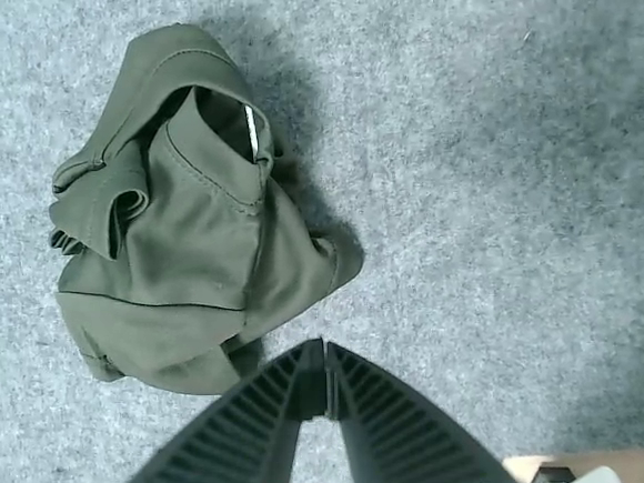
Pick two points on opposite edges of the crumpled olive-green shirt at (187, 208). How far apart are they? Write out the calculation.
Real size ~ 14.2 cm
Opposite edges: (56, 300), (283, 143)
Size in pixels = sqrt((283 - 56)**2 + (300 - 143)**2) = 276 px
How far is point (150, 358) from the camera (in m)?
0.230
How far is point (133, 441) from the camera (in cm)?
30.0
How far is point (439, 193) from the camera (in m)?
0.240
